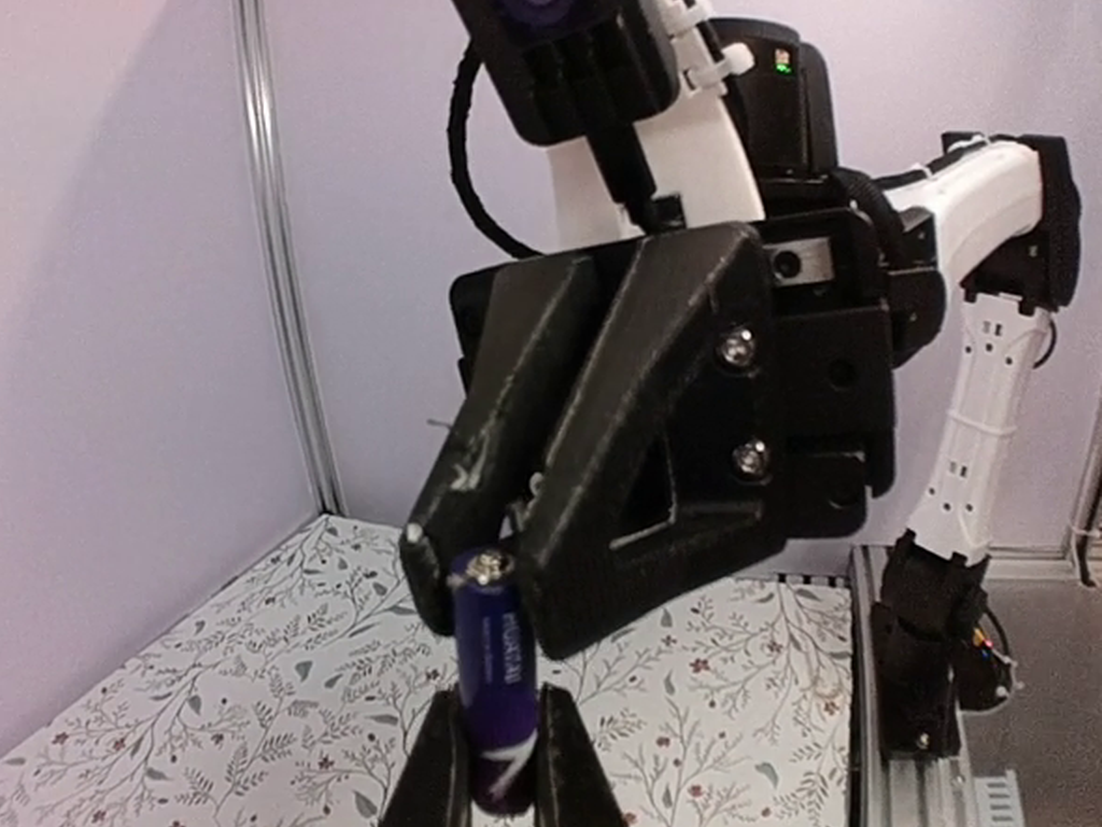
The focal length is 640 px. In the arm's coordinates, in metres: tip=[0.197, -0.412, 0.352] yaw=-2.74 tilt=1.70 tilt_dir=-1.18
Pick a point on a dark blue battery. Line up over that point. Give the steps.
Dark blue battery: pixel (494, 633)
Where the gripper would land: (502, 714)
Error right in the image ≈ 0.001 m
Error up in the image ≈ -0.015 m, ignoring height (the point only appears above the landing spot because of the viewpoint)
Image right, in the arm's axes = (cos(yaw), sin(yaw)) = (cos(-2.74), sin(-2.74)) = (-0.920, -0.391)
Image up, in the arm's axes = (-sin(yaw), cos(yaw)) = (0.391, -0.920)
Move = error right × image right + error up × image up = 0.001 × (-0.920, -0.391) + (-0.015) × (0.391, -0.920) = (-0.007, 0.013) m
Target = tip + move = (0.197, -0.412) + (-0.007, 0.013) = (0.190, -0.399) m
Length of the move = √((-0.007)² + 0.013²) = 0.015 m
Lined up before moving (within 0.02 m)? 0.015 < 0.02, so yes
